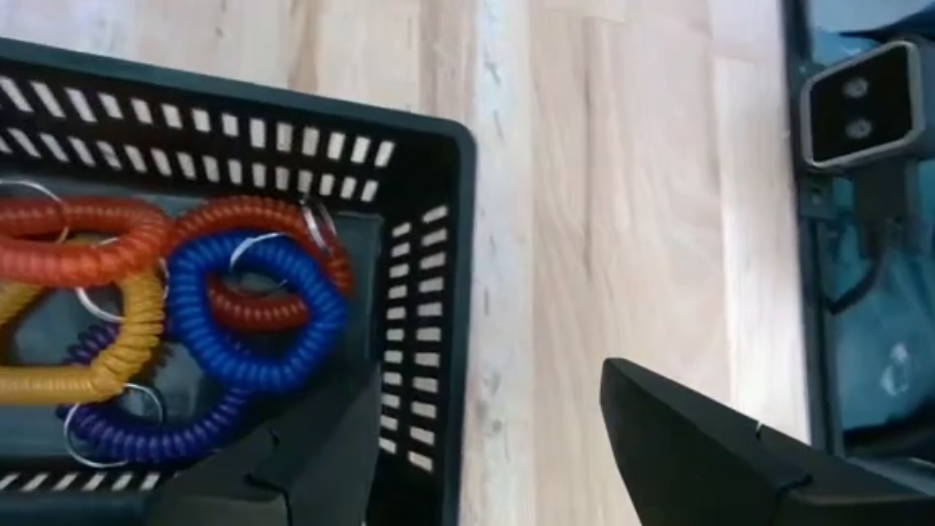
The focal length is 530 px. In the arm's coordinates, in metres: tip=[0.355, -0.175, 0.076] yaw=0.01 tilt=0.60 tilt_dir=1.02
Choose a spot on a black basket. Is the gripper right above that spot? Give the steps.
Black basket: at (421, 312)
Going straight down, the gripper lands at: (451, 374)
Error right in the picture ≈ -0.002 m
Error up in the picture ≈ 0.017 m
Picture right, in the arm's axes = (cos(yaw), sin(yaw)) = (cos(0.01), sin(0.01)) = (1.000, 0.010)
Picture up, in the arm's axes = (-sin(yaw), cos(yaw)) = (-0.010, 1.000)
Move = error right * picture right + error up * picture up = -0.002 * (1.000, 0.010) + 0.017 * (-0.010, 1.000) = (-0.002, 0.017) m
Goal = tip + move = (0.355, -0.175) + (-0.002, 0.017) = (0.353, -0.158) m
Distance to move = sqrt((-0.002)^2 + 0.017^2) = 0.017 m
Lined up (within 0.02 m)? 0.017 < 0.02, so yes
